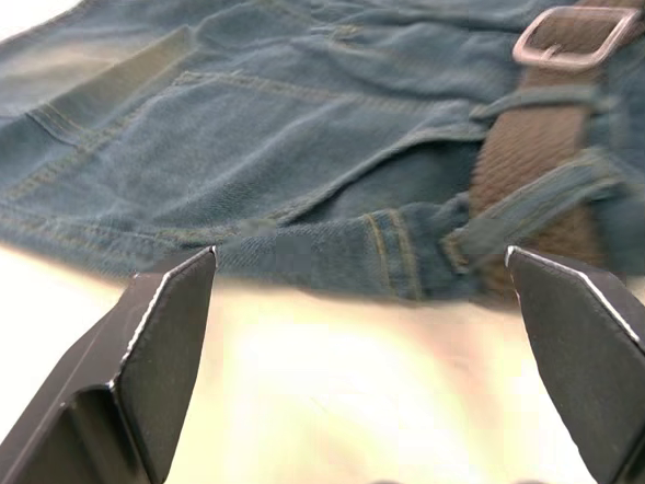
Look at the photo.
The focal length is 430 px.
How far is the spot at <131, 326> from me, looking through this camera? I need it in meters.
0.067m
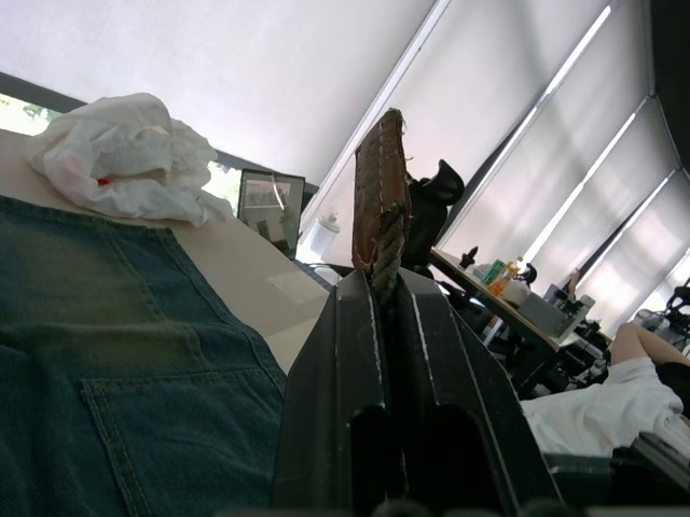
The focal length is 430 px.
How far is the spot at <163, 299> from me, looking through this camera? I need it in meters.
0.374m
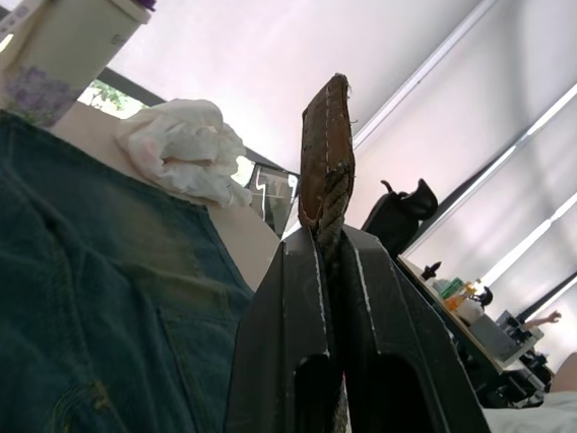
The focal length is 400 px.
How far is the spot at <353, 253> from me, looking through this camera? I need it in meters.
0.076m
